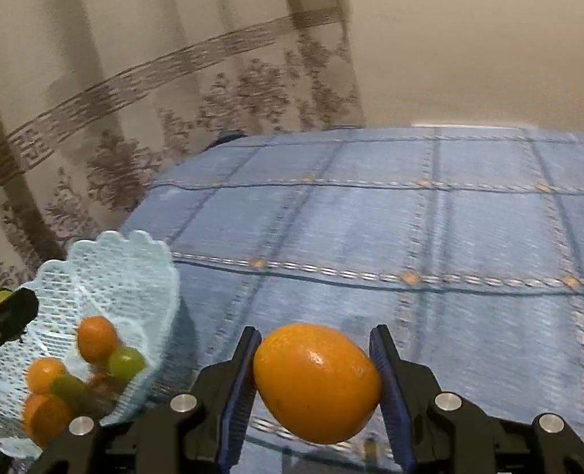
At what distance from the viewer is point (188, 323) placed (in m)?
0.27

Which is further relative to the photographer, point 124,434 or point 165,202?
point 165,202

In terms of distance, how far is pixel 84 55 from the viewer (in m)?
0.38

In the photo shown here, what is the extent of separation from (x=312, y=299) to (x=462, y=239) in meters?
0.13

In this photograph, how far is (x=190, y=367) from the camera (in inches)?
9.15

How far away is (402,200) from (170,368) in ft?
0.82

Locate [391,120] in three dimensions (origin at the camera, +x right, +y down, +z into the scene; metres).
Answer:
(0.319, -0.381, 1.073)

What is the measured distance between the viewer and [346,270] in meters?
0.27

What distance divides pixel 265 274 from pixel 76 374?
190mm

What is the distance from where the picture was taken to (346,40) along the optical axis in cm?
95.8

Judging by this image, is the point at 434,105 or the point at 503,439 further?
the point at 434,105

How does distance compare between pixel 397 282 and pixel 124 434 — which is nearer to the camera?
pixel 124 434

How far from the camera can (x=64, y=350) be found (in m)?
0.27

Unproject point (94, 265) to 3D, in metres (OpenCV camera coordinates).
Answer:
(-0.192, 0.026, 0.303)

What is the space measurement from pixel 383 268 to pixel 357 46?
0.95 metres

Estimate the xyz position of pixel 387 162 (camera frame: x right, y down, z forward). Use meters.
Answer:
(0.108, -0.086, 0.387)

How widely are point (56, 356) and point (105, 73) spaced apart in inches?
14.37

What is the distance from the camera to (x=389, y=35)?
903 mm

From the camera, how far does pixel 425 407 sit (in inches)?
2.91

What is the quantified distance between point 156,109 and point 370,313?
448 millimetres

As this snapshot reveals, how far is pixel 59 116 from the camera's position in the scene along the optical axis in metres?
0.40

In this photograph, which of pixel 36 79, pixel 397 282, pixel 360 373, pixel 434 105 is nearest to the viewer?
pixel 360 373

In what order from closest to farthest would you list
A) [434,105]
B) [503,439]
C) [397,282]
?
[503,439] → [397,282] → [434,105]
